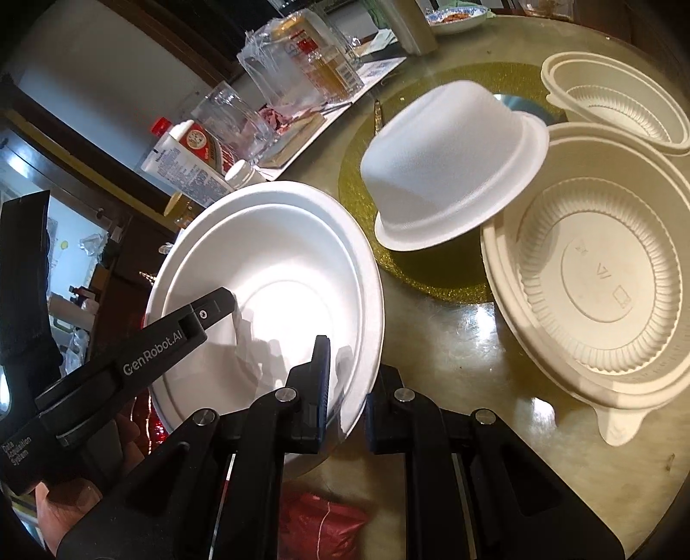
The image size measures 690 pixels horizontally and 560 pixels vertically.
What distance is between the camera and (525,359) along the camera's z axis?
132mm

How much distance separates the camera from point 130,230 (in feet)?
3.511

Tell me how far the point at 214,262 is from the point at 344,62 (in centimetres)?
34.7

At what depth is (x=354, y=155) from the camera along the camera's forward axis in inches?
10.48

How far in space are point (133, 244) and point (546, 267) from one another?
60.77 inches

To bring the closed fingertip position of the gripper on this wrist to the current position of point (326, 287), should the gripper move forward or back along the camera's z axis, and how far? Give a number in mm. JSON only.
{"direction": "forward", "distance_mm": 22}

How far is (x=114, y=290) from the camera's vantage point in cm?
88.8

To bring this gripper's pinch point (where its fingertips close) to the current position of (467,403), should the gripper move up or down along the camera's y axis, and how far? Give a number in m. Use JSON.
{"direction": "down", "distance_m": 0.041}

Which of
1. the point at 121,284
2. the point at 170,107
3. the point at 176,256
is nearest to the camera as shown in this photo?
the point at 176,256

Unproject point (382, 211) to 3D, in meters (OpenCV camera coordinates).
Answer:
(0.024, -0.040, 0.147)

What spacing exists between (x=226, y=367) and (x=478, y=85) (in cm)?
22.5

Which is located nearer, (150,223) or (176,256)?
(176,256)

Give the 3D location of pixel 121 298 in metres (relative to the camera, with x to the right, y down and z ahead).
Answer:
(-1.008, 0.076, 0.908)

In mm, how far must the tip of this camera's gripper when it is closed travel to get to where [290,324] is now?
46

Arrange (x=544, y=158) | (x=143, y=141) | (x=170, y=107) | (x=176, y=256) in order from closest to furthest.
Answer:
(x=544, y=158) → (x=176, y=256) → (x=170, y=107) → (x=143, y=141)

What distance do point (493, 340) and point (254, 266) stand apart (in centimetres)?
16.4

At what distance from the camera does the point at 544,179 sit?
10.9cm

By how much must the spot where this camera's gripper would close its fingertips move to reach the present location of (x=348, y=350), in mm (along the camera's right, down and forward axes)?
(2, -2, 3)

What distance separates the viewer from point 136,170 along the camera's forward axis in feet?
4.312

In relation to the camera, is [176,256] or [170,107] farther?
[170,107]

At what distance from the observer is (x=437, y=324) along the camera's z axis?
0.573 feet

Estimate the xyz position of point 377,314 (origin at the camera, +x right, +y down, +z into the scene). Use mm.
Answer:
(13, 12, 96)

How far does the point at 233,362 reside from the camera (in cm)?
16.2

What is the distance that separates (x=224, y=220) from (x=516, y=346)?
0.202 meters

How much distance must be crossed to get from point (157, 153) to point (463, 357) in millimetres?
374

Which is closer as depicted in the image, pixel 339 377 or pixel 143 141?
pixel 339 377

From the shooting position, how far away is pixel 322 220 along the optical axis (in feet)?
0.423
